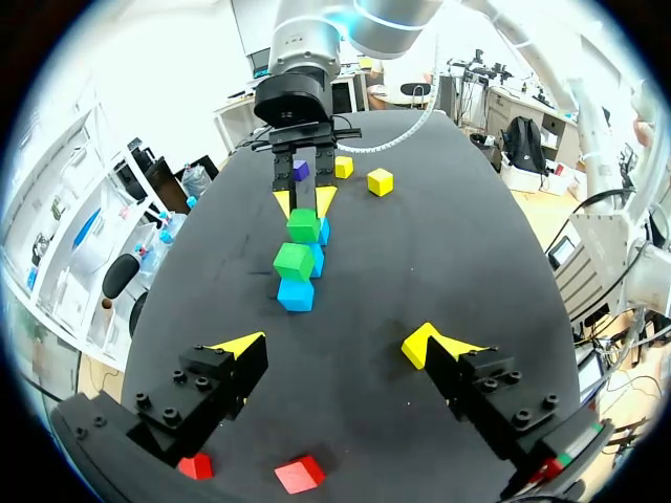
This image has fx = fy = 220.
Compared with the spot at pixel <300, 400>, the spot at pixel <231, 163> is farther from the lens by 359mm.
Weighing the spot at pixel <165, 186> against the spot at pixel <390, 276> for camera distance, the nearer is the spot at pixel <390, 276>.
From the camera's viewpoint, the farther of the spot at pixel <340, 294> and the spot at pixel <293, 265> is the spot at pixel <340, 294>.
